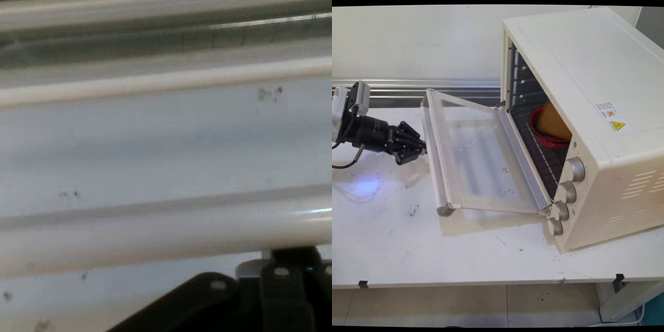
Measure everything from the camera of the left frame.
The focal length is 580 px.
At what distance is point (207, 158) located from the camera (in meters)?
0.357

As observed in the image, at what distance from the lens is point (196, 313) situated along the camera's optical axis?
0.120 meters

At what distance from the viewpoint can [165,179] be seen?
1.144 ft

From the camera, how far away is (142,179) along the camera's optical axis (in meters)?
0.350

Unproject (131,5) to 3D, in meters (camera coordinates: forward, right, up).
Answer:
(0.359, -0.021, 0.100)

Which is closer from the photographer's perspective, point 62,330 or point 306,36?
point 62,330

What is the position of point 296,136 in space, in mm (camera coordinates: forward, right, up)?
(361, 82, 18)

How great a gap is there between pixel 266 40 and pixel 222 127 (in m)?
0.074

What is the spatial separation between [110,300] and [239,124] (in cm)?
14.2

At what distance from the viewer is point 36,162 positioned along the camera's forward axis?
367 millimetres

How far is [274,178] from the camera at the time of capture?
0.342 meters

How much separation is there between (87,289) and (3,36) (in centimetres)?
17.3

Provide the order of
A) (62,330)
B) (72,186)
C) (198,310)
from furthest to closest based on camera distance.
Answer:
(72,186) → (62,330) → (198,310)

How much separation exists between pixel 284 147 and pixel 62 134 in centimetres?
14.3

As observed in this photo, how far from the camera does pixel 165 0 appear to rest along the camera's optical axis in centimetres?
35.7

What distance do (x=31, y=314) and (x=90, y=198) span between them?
0.075 meters

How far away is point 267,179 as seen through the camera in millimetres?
341

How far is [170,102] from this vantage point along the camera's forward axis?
39.3 centimetres

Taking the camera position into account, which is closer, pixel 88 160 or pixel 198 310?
pixel 198 310

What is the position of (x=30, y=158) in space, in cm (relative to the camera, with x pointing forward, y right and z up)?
(37.1, -8.6, 0.5)

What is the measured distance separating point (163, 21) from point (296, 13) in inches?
3.39

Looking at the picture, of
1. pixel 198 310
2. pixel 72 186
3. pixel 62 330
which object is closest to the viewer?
pixel 198 310

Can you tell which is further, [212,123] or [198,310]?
[212,123]
